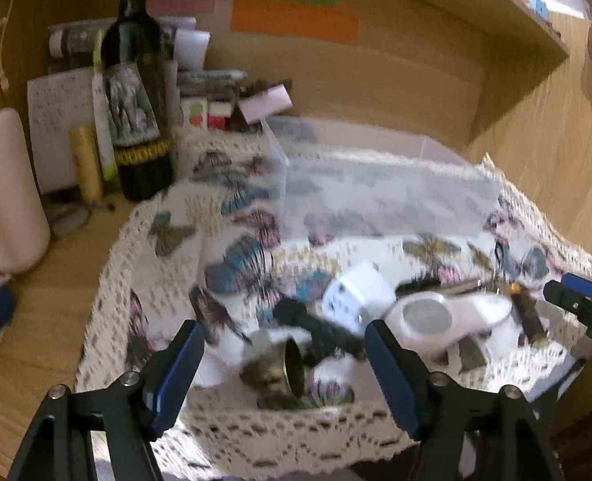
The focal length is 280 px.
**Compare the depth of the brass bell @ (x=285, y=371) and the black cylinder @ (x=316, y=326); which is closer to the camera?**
The brass bell is closer to the camera.

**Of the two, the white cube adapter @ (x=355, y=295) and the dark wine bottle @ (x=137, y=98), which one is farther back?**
The farther one is the dark wine bottle.

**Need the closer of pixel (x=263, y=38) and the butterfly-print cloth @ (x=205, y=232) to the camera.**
The butterfly-print cloth @ (x=205, y=232) is closer.

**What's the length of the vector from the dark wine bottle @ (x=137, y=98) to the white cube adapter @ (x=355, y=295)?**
I'd say 262 mm.

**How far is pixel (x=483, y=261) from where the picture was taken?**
The camera is 253 mm from pixel (x=483, y=261).

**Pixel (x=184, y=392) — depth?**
That's 75 mm.

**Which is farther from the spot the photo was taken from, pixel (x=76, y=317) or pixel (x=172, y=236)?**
That would be pixel (x=172, y=236).

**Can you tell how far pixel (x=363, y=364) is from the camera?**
Its depth is about 148 mm.

